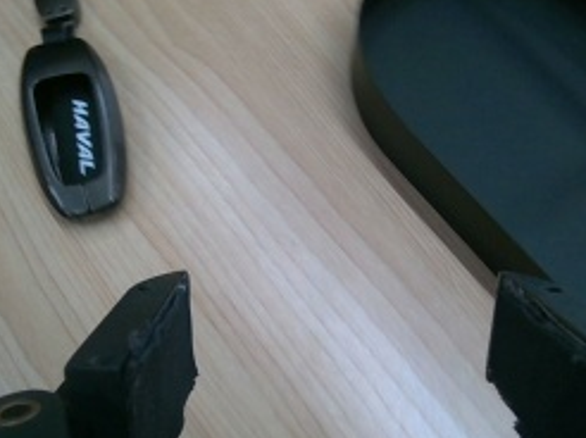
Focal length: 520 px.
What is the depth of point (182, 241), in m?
0.225
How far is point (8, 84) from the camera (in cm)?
24.7
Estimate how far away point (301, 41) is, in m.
0.261
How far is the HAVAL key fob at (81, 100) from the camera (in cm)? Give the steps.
True span ~ 3.8 cm
Endpoints: (25, 110), (112, 96)
Span in pixels = sqrt((112 - 25)**2 + (110 - 96)**2) = 88 px
Distance from the camera = focal length * true span / span in pixels = 520 * 3.8 / 88 = 22.5 cm
